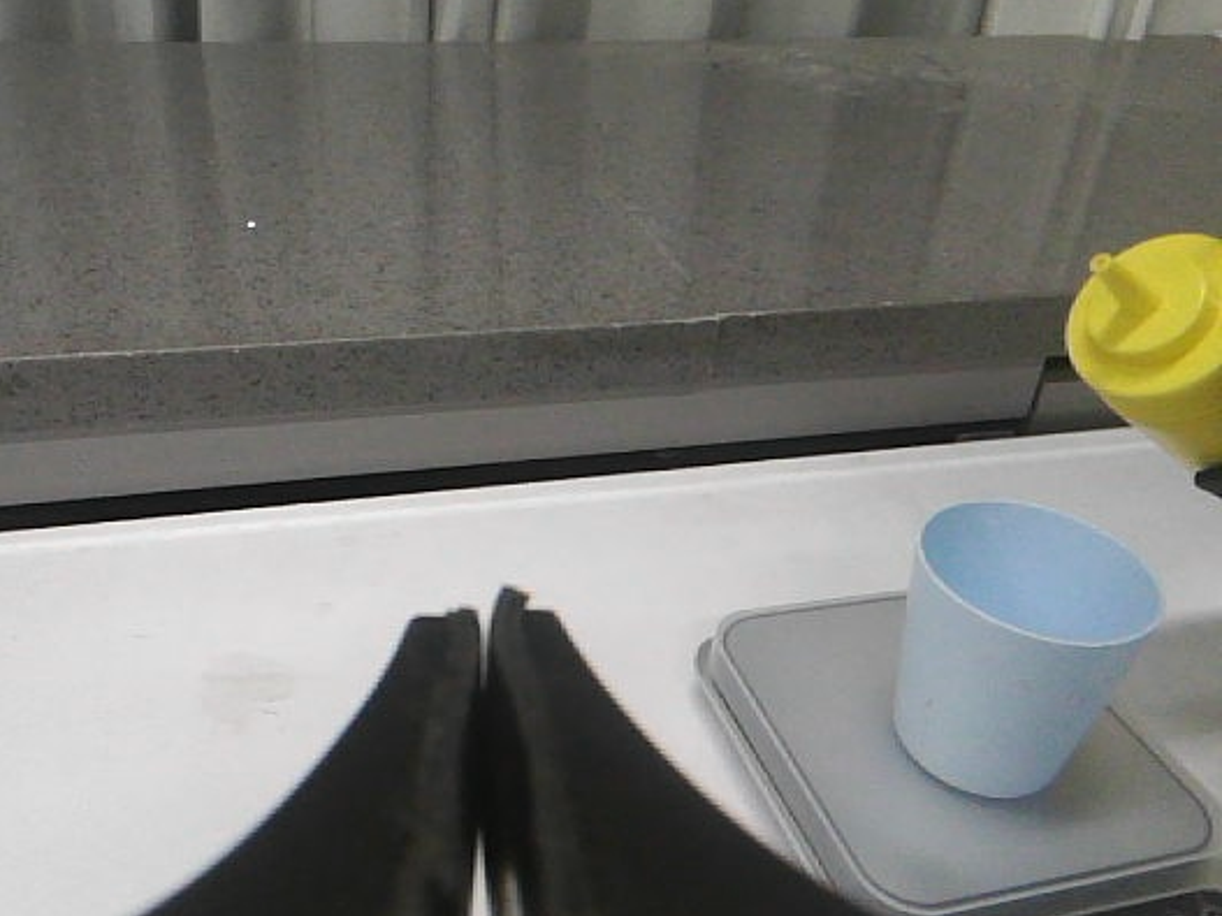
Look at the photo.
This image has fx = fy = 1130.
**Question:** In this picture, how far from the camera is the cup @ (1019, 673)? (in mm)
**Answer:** 356 millimeters

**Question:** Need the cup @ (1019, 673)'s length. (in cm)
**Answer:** 10.1 centimeters

